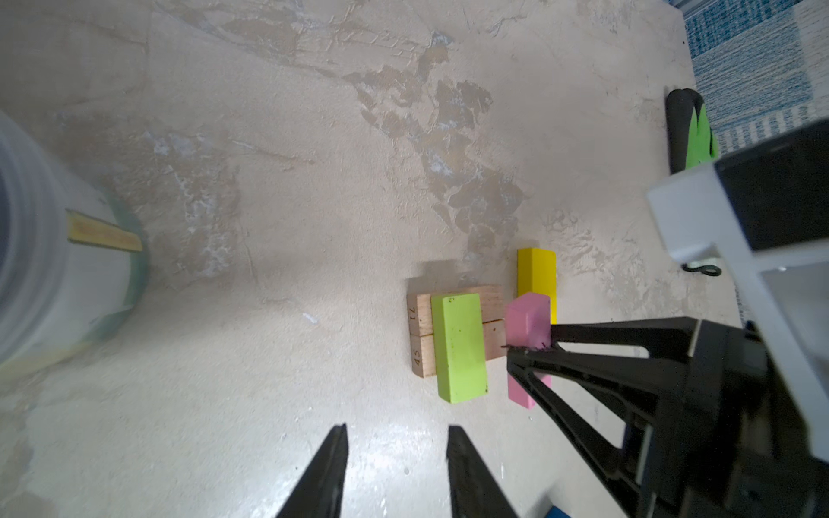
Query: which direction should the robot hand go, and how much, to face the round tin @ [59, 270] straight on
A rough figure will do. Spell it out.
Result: Ninety millimetres left; forty-eight millimetres up.
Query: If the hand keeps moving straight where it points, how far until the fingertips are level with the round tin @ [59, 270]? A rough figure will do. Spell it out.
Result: Seven millimetres.
